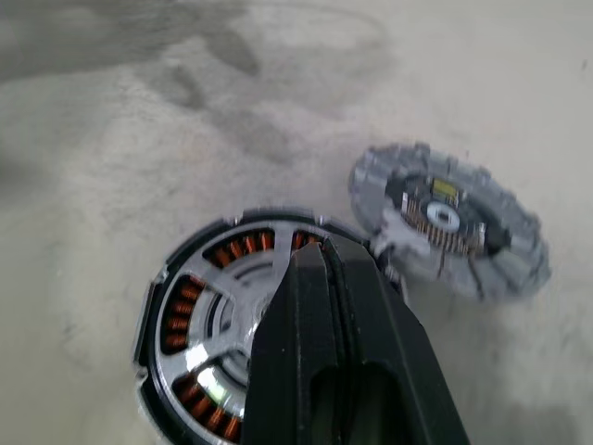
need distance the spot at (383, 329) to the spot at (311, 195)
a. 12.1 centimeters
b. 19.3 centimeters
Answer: a. 12.1 centimeters
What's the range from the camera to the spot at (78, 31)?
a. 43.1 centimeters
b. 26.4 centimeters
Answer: b. 26.4 centimeters
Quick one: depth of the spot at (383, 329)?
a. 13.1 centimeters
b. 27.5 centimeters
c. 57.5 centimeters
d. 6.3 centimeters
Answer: d. 6.3 centimeters
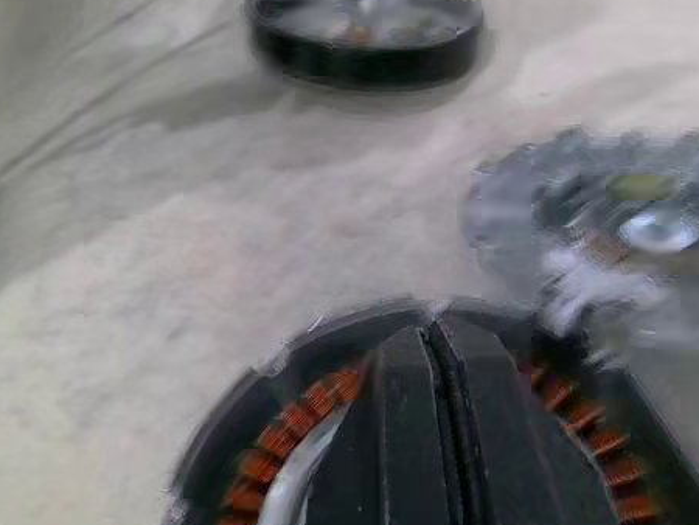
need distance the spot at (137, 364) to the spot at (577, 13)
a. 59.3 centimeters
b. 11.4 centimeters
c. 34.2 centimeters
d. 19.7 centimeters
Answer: d. 19.7 centimeters
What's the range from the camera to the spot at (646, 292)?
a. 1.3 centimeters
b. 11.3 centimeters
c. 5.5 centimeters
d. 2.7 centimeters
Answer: b. 11.3 centimeters
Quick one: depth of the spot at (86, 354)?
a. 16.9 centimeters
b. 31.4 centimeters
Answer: a. 16.9 centimeters
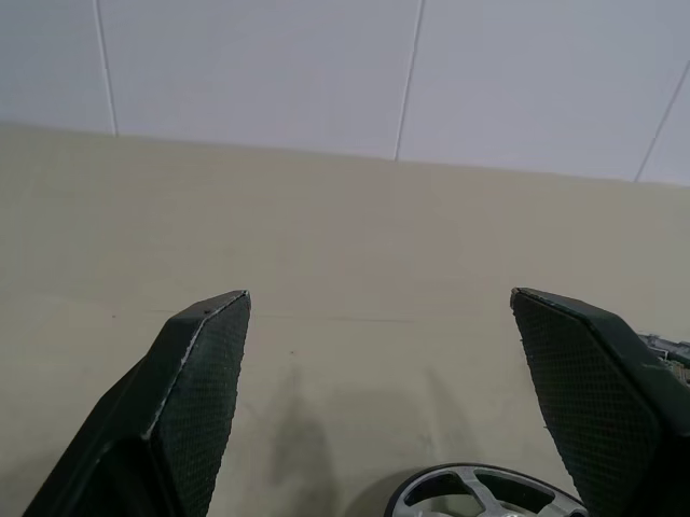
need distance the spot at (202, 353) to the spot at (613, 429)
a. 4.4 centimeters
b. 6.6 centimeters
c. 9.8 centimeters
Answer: b. 6.6 centimeters
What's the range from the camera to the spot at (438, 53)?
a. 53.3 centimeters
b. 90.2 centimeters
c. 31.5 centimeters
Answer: a. 53.3 centimeters
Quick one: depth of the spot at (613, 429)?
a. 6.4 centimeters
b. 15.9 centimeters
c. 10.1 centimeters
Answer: a. 6.4 centimeters
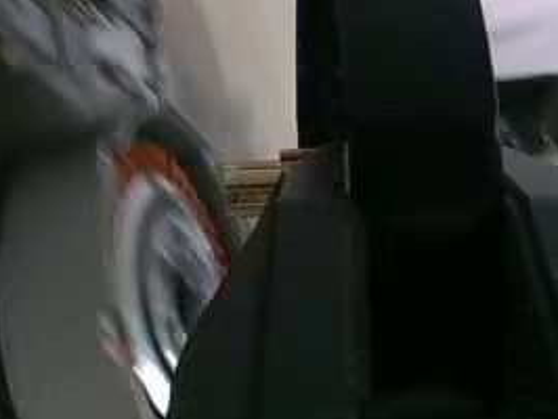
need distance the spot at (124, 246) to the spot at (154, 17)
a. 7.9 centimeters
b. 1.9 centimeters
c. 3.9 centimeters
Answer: a. 7.9 centimeters
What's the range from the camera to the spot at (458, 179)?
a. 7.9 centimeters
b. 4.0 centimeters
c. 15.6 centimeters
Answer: a. 7.9 centimeters
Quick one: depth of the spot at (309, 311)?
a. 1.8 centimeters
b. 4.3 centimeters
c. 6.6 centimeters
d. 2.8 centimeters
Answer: c. 6.6 centimeters
